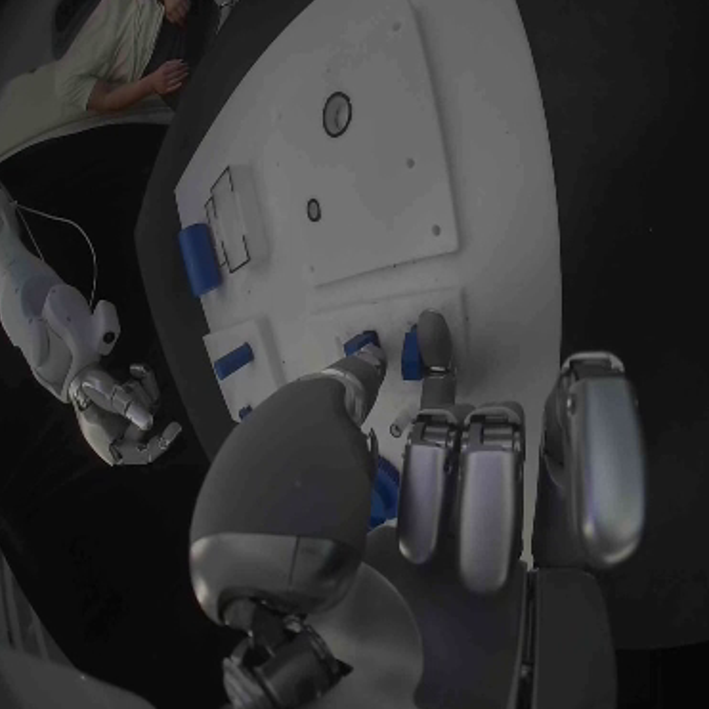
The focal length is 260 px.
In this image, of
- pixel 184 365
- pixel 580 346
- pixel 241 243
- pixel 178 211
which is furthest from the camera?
pixel 184 365

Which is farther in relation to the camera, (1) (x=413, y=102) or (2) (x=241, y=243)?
(2) (x=241, y=243)

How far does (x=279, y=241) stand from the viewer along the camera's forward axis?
0.209 metres

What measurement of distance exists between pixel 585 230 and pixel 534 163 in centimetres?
3.6

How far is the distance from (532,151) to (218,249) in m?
0.283

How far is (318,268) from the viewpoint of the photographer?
0.182 metres

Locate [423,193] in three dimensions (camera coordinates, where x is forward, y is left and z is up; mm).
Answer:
(124, -34, 68)

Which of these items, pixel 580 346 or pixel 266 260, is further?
pixel 266 260

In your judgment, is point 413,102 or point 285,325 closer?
point 413,102

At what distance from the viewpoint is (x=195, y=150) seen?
0.874 ft

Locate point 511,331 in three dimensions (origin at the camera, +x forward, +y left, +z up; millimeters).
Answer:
(126, -85, 11)

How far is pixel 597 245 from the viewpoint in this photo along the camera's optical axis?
0.283 ft

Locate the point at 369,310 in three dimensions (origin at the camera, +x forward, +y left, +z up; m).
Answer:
(0.166, -0.010, 0.023)

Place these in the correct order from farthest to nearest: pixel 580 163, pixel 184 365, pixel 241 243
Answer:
pixel 184 365, pixel 241 243, pixel 580 163

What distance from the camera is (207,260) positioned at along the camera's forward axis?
26.9 centimetres

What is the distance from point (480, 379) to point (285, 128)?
0.636ft

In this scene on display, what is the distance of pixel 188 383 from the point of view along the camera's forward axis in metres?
0.564

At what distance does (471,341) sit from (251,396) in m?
0.253

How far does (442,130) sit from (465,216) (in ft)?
0.127

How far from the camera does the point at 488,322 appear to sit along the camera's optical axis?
0.132 m

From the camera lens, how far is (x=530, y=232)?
0.105 meters

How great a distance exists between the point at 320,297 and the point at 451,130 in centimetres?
13.0

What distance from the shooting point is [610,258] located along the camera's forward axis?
84 millimetres
